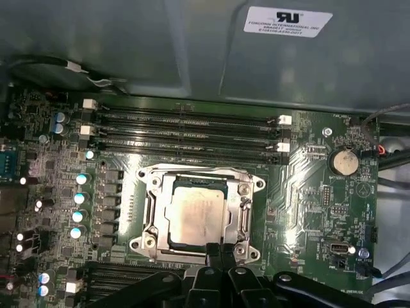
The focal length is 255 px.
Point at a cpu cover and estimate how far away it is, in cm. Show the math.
Pixel: (154, 208)
Edge pixels: (144, 210), (251, 218)
Size in the image = sqrt((251 - 144)^2 + (218 - 210)^2) = 107 px
Real size: about 8.2 cm
Depth = focal length * real size / size in the image = 255 * 8.2 / 107 = 19.5 cm
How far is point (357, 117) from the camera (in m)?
0.207
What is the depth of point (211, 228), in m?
0.193
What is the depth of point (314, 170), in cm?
20.4
